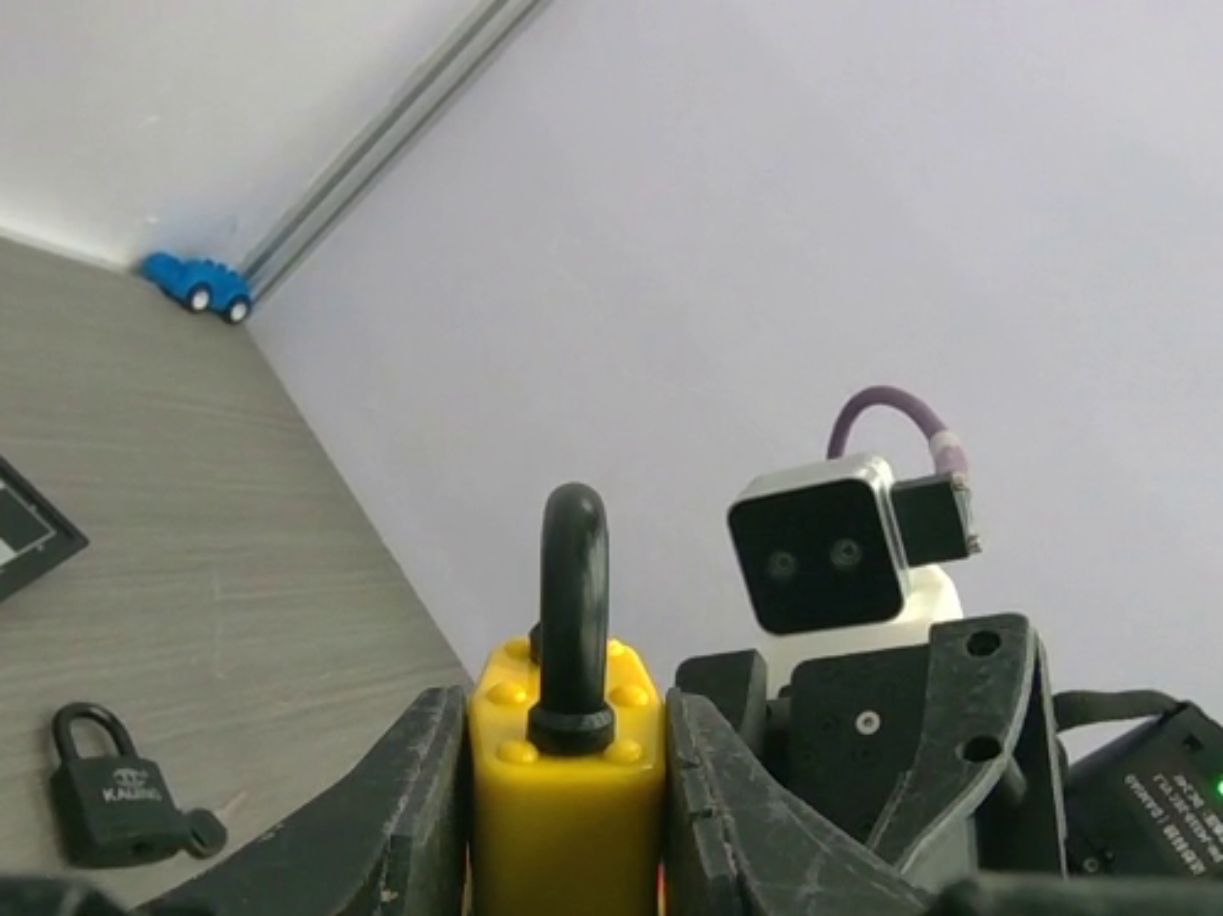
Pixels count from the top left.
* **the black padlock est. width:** 2 in
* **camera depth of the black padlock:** 19 in
